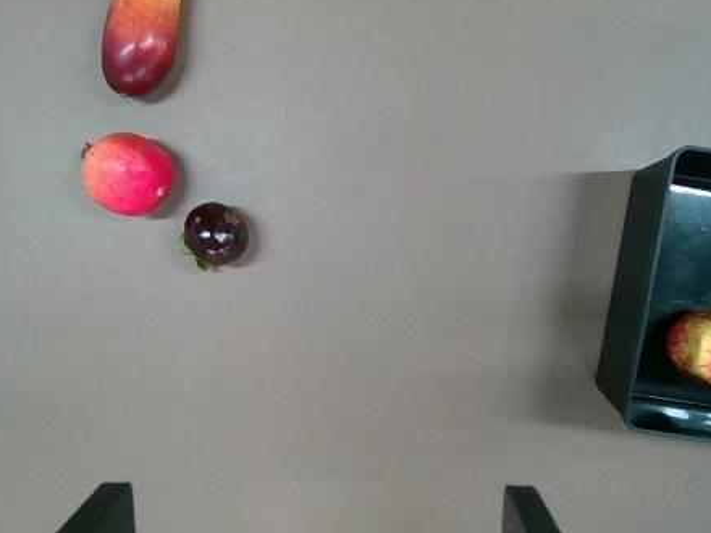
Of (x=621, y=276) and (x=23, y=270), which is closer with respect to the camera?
(x=621, y=276)

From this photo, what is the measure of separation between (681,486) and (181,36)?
67.4 centimetres

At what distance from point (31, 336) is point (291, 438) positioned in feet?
0.950

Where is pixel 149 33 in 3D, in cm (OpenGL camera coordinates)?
(-18.6, 21.1, -56.8)

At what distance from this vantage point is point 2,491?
2.163 ft

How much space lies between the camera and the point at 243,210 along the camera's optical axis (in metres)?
0.626

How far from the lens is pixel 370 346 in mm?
630

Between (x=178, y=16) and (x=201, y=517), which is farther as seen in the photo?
(x=201, y=517)

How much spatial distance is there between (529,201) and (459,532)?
13.61 inches

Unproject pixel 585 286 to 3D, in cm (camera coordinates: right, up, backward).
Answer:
(22.8, -2.0, -61.7)

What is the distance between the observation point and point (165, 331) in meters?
0.638

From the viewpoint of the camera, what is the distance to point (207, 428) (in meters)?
0.644

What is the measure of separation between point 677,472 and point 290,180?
49.0 cm

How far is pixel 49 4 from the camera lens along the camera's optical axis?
0.621 meters

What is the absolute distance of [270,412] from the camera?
2.098 ft

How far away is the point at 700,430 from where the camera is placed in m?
0.614

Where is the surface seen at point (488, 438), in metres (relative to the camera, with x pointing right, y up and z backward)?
(0.136, -0.175, -0.631)

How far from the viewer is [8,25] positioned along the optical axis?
0.624 metres

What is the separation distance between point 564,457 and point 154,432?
0.423 m

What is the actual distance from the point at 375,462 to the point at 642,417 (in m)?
0.268

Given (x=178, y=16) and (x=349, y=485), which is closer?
(x=178, y=16)
